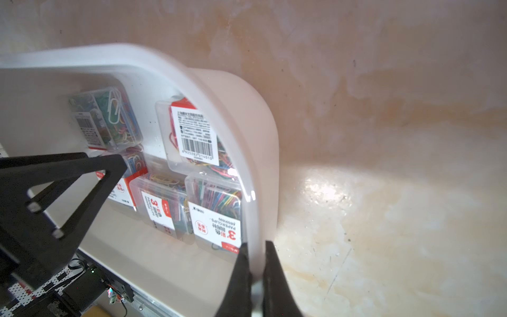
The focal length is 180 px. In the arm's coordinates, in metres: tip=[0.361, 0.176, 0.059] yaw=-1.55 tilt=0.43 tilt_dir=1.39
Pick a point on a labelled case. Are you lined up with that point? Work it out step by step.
Labelled case: pixel (103, 113)
Going straight down, the gripper lands at: (282, 202)
Offset right in the image ~ -0.158 m
Offset up in the image ~ 0.056 m
Image right, in the arm's axes = (cos(yaw), sin(yaw)) = (cos(-1.55), sin(-1.55)) = (0.021, -1.000)
Image up, in the arm's axes = (-sin(yaw), cos(yaw)) = (1.000, 0.021)
Move = offset right * image right + offset up * image up = -0.158 * (0.021, -1.000) + 0.056 * (1.000, 0.021) = (0.053, 0.159) m
New position = tip + move = (0.361, 0.176) + (0.053, 0.159) = (0.414, 0.335) m
Distance to move = sqrt(0.053**2 + 0.159**2) = 0.168 m
Lined up (within 0.02 m)? 0.168 >= 0.02, so no
